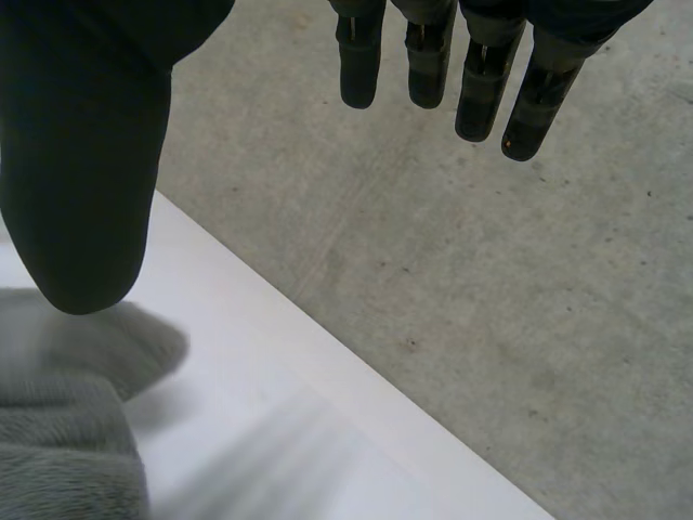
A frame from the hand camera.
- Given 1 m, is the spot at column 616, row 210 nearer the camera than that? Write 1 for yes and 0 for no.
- 1
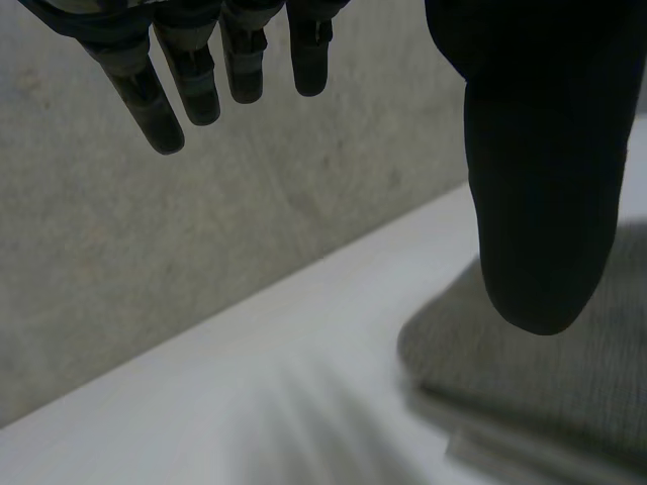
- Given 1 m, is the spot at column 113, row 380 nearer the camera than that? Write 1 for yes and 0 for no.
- 1
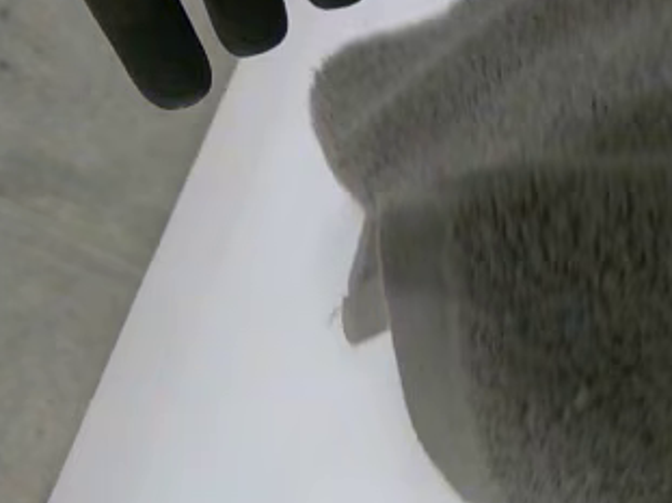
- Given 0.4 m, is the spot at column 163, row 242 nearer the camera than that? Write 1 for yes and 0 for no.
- 0
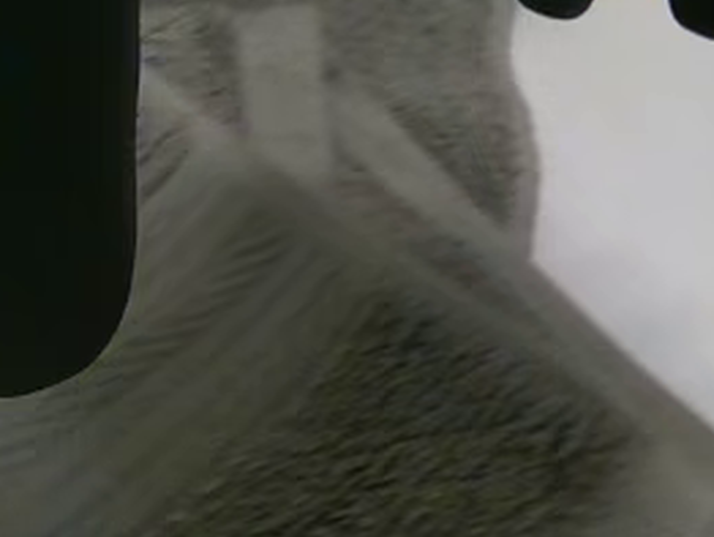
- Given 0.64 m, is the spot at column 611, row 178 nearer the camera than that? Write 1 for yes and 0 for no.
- 1
